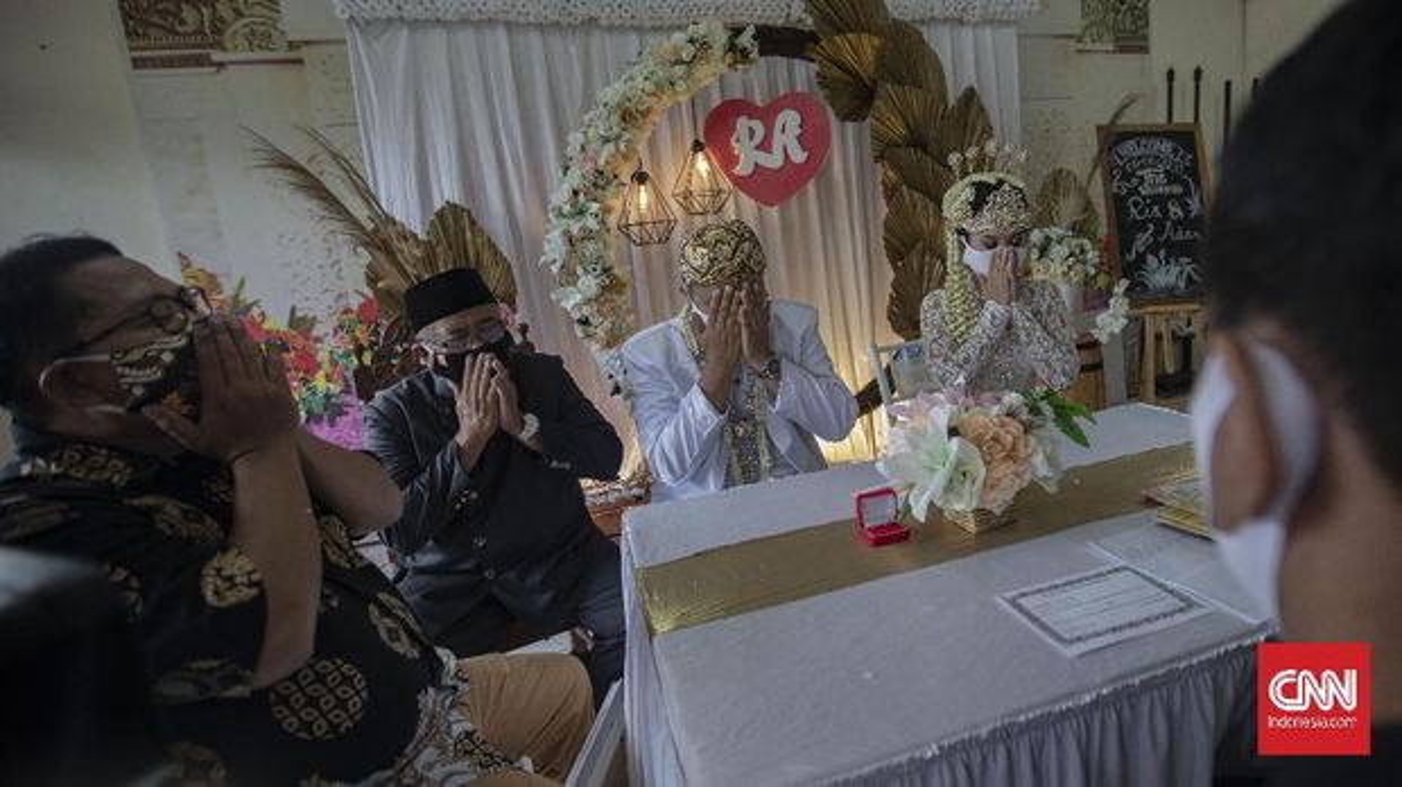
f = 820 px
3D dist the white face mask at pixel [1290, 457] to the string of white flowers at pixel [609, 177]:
223.9 centimeters.
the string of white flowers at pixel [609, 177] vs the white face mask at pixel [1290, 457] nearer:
The white face mask.
